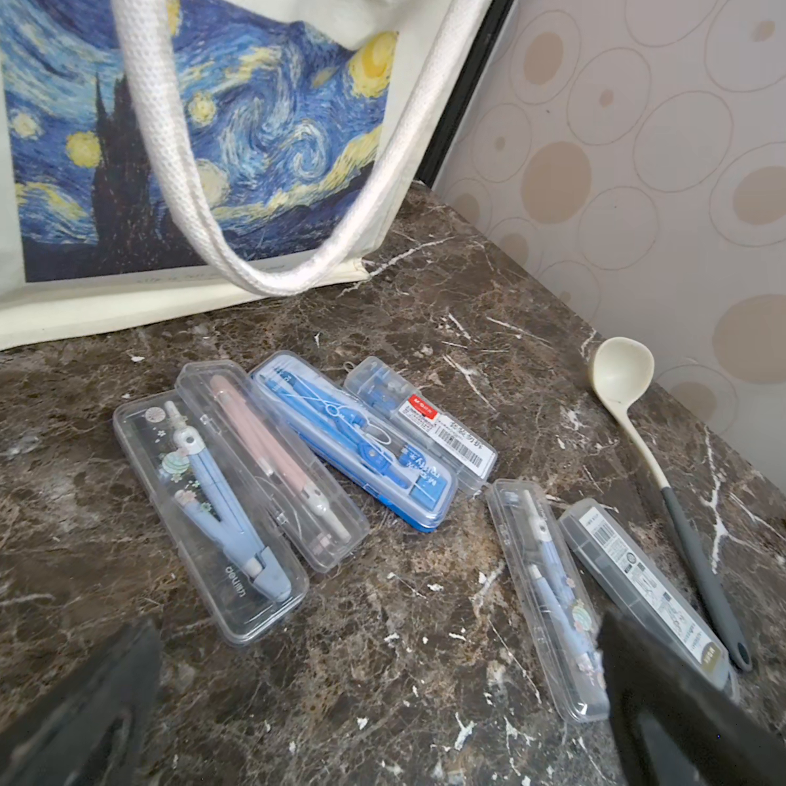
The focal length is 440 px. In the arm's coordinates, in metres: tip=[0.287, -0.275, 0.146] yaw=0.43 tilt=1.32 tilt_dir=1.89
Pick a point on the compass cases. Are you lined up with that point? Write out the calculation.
Compass cases: pixel (210, 503)
Going straight down, the gripper lands at: (256, 764)
Gap right in the image: about -0.047 m
Gap up in the image: about 0.100 m
Image right, in the arm's axes = (cos(yaw), sin(yaw)) = (cos(0.43), sin(0.43)) = (0.909, 0.417)
Image up, in the arm's axes = (-sin(yaw), cos(yaw)) = (-0.417, 0.909)
Move = gap right * image right + gap up * image up = -0.047 * (0.909, 0.417) + 0.100 * (-0.417, 0.909) = (-0.084, 0.071) m
Goal = tip + move = (0.287, -0.275) + (-0.084, 0.071) = (0.203, -0.204) m
Length of the move = sqrt((-0.084)^2 + 0.071^2) = 0.110 m
Lined up (within 0.02 m)? 0.110 >= 0.02, so no
